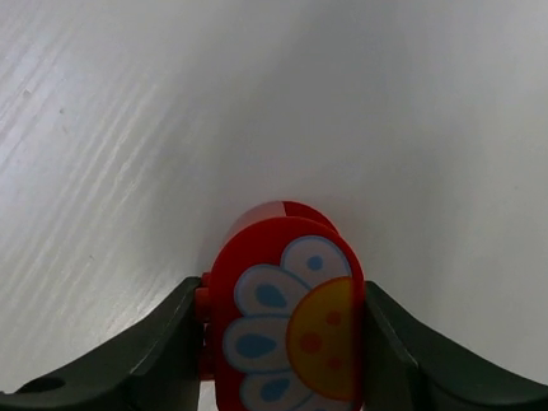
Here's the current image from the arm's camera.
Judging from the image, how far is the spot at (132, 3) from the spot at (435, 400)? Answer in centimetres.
12.8 centimetres
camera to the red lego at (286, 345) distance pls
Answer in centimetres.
12.1 centimetres
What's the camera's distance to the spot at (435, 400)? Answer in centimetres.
6.9 centimetres
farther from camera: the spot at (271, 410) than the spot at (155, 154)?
no
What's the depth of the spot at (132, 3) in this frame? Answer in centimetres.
14.3 centimetres
